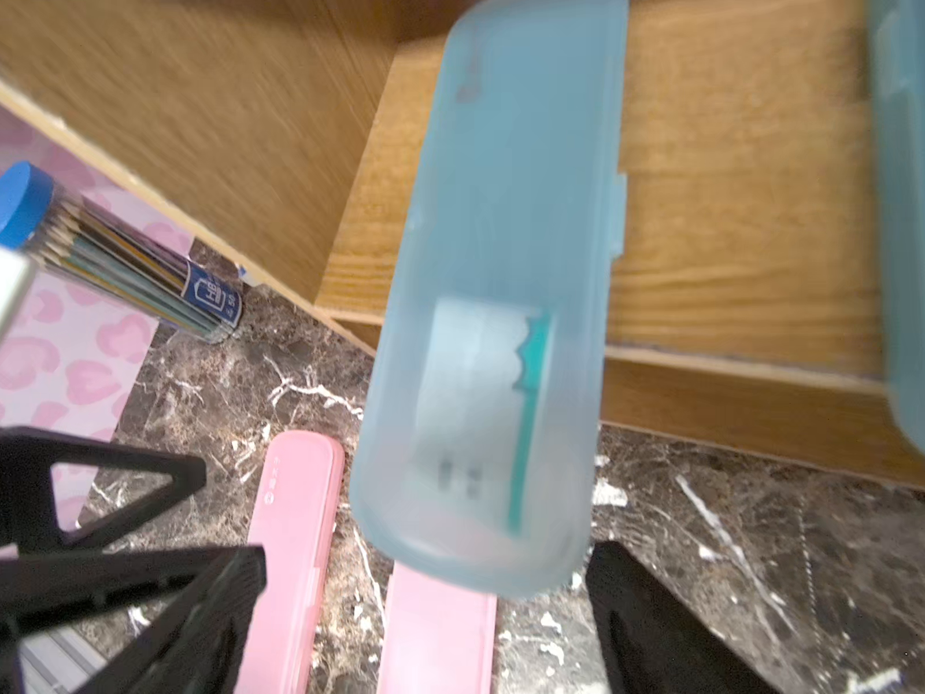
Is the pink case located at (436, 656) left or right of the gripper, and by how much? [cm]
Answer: For the pink case located at (436, 656): 1.4 cm to the right.
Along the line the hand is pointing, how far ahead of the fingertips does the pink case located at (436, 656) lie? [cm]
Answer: Roughly 8.7 cm.
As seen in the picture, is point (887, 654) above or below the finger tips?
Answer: In the picture, point (887, 654) is below the finger tips.
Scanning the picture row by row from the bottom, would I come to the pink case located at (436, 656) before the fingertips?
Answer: Yes.
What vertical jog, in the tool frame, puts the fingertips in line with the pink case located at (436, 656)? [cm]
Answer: In the tool frame, the vertical correction needed to align with the pink case located at (436, 656) is 20.6 cm down.
